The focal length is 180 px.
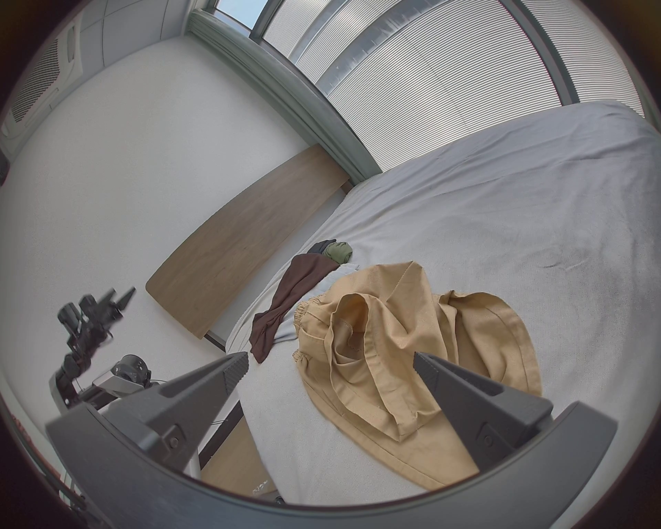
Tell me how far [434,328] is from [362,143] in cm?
141.8

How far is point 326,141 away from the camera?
3.859 ft

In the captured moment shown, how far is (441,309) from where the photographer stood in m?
0.18

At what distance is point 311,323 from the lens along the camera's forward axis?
10.68 inches

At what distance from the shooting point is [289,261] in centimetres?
93.1

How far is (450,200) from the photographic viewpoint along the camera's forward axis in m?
0.41

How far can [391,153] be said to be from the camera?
112.2 centimetres

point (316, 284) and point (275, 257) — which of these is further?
point (275, 257)

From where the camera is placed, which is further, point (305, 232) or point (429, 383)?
point (305, 232)

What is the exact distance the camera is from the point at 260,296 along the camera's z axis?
33.30 inches

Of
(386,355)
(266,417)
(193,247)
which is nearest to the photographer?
(386,355)

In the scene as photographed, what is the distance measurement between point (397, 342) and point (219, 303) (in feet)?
2.96

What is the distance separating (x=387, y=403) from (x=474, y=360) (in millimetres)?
110

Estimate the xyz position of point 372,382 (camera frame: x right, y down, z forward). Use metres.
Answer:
(0.058, 0.158, 0.210)

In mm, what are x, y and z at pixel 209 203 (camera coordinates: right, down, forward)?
(-684, -348, 872)

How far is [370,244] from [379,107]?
106.6 centimetres

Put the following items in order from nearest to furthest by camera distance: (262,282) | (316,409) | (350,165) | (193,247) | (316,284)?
(316,409) → (316,284) → (193,247) → (262,282) → (350,165)

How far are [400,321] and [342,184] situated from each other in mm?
1290

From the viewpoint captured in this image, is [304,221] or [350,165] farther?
[350,165]

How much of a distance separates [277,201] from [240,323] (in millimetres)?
724

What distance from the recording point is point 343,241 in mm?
686

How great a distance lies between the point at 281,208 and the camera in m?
1.05

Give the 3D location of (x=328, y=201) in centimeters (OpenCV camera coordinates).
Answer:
(-0.9, -47.6, 131.5)
